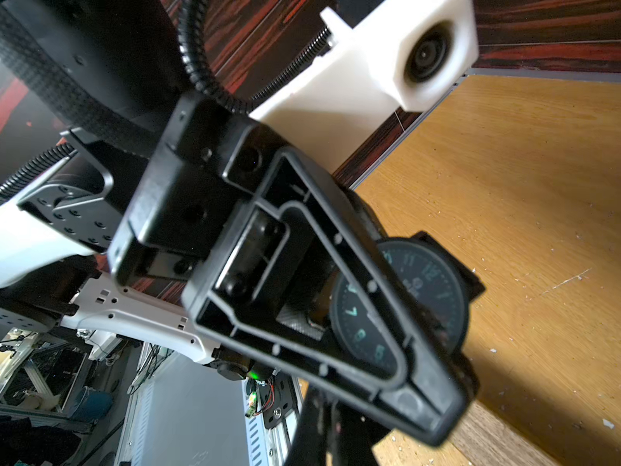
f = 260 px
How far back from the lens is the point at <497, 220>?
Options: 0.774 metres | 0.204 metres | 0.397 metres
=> 0.397 metres
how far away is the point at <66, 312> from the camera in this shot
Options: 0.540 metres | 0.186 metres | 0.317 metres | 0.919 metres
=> 0.317 metres
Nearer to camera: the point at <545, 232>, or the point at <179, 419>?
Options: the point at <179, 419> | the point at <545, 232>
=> the point at <545, 232>
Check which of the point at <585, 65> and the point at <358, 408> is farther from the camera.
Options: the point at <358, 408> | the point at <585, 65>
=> the point at <585, 65>
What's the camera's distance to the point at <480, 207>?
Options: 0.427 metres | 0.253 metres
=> 0.427 metres
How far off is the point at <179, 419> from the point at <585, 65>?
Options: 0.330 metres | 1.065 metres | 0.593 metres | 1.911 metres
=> 1.065 metres
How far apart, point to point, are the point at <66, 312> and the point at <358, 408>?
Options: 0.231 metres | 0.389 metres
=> 0.389 metres
